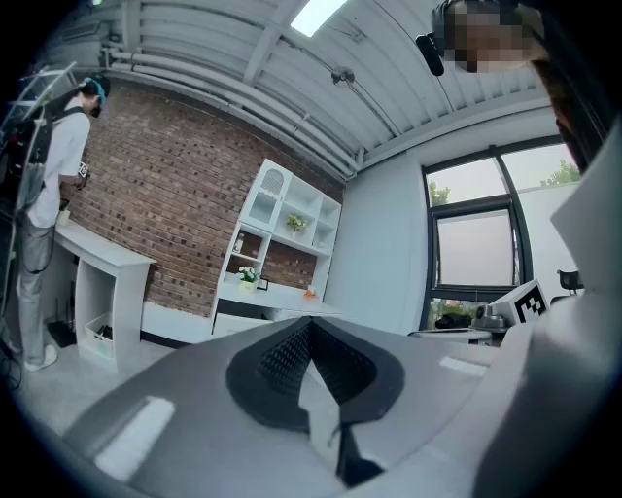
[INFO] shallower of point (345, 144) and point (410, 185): point (410, 185)
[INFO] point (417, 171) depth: 1.32 meters
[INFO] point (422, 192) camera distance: 1.31 meters
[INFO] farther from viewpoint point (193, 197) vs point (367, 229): point (367, 229)
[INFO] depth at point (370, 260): 1.55 meters
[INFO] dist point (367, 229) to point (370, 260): 0.40 meters
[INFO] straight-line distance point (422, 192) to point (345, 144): 1.32 meters
